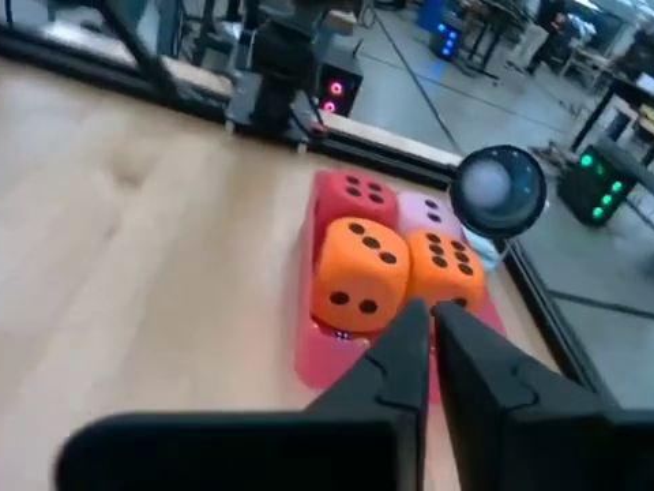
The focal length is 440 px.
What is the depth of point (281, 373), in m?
0.35
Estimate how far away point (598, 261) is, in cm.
296.0
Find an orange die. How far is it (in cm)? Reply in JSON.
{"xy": [361, 273], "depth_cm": 36.6}
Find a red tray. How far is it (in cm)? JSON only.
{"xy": [329, 353], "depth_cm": 34.8}
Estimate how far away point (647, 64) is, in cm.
355.4
